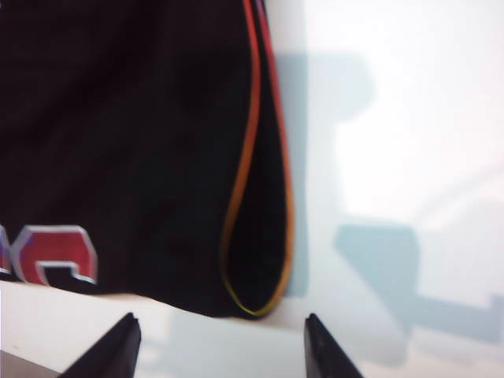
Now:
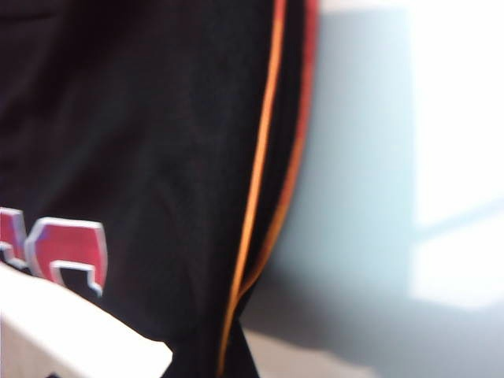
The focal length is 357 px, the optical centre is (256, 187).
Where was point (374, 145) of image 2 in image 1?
[293, 163]
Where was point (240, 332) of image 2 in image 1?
on the gripper
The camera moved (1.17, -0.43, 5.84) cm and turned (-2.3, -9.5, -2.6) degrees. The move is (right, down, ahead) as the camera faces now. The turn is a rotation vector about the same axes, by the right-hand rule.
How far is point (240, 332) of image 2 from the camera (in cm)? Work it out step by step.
Match in image 1: it moves with the camera, so can't triangulate
Depth by eye ≈ 8.7 cm
